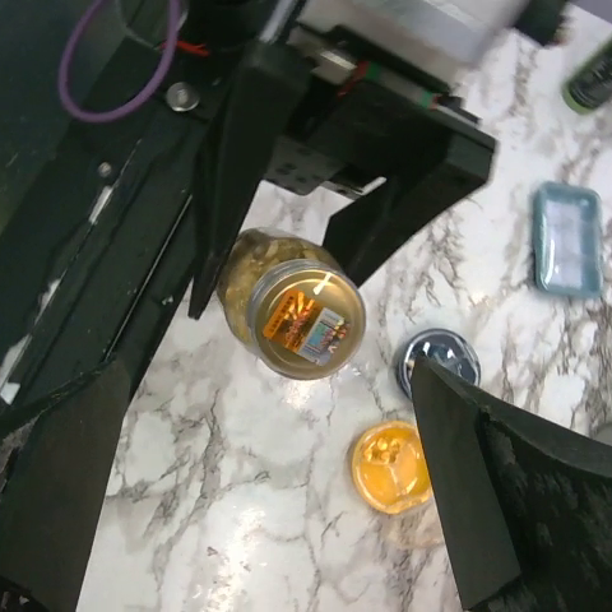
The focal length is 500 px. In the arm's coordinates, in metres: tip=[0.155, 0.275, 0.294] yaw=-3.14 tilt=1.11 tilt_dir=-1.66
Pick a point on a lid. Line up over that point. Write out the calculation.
Lid: at (305, 309)
Where the gripper would land: (221, 410)
Offset right in the image ≈ 0.014 m
Offset up in the image ≈ 0.023 m
Image right, in the arm's axes = (cos(yaw), sin(yaw)) = (cos(-3.14), sin(-3.14)) = (-1.000, -0.002)
Image up, in the arm's axes = (-sin(yaw), cos(yaw)) = (0.002, -1.000)
Move = offset right · image right + offset up · image up = 0.014 · (-1.000, -0.002) + 0.023 · (0.002, -1.000) = (-0.014, -0.023) m
Target = tip + move = (0.155, 0.275) + (-0.014, -0.023) = (0.141, 0.252) m
Distance to move = √((-0.014)² + (-0.023)²) = 0.027 m
Lined up before moving (within 0.02 m)? 0.027 ≥ 0.02, so no
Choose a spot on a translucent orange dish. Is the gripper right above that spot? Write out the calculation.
Translucent orange dish: at (390, 472)
Where the gripper would land: (221, 410)
Offset right in the image ≈ 0.143 m
Offset up in the image ≈ -0.052 m
Image right, in the arm's axes = (cos(yaw), sin(yaw)) = (cos(-3.14), sin(-3.14)) = (-1.000, -0.002)
Image up, in the arm's axes = (-sin(yaw), cos(yaw)) = (0.002, -1.000)
Move = offset right · image right + offset up · image up = 0.143 · (-1.000, -0.002) + (-0.052) · (0.002, -1.000) = (-0.143, 0.052) m
Target = tip + move = (0.155, 0.275) + (-0.143, 0.052) = (0.012, 0.327) m
Distance to move = √((-0.143)² + 0.052²) = 0.152 m
Lined up (within 0.02 m)? 0.152 ≥ 0.02, so no
